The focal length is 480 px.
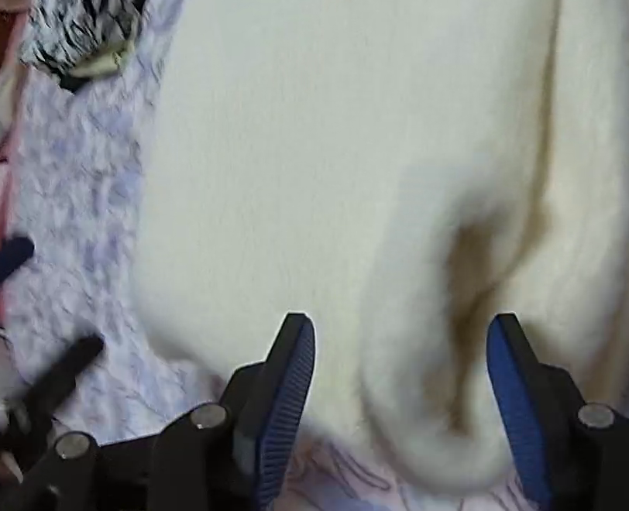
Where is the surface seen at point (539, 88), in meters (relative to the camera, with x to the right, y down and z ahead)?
(0.073, -0.055, 0.137)

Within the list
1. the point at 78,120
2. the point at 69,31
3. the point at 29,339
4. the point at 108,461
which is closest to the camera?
the point at 108,461

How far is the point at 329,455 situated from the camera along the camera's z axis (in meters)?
0.289

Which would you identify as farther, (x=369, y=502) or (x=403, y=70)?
(x=369, y=502)

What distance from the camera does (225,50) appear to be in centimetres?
23.8

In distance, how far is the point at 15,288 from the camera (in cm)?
94.2

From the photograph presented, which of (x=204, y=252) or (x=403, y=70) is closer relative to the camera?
(x=403, y=70)

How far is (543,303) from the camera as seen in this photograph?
0.136 m

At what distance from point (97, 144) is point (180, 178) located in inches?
16.13

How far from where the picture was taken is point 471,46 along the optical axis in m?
0.147

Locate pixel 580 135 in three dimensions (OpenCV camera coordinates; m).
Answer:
(0.084, -0.037, 0.131)

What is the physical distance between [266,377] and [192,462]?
0.093 ft

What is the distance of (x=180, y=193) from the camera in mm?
250

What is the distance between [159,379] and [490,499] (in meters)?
0.342

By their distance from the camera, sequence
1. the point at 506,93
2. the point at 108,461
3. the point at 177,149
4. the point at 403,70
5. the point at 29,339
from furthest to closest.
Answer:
1. the point at 29,339
2. the point at 177,149
3. the point at 403,70
4. the point at 506,93
5. the point at 108,461

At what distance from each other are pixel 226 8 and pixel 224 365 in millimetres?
192

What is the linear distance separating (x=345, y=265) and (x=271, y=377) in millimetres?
89

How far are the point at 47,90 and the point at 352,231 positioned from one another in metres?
0.897

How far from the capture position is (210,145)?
238 mm

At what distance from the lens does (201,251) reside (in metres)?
0.236

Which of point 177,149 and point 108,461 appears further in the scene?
point 177,149

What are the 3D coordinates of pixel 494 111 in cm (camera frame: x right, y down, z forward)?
(5.8, -4.7, 14.2)

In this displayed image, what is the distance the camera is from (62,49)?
1.773ft
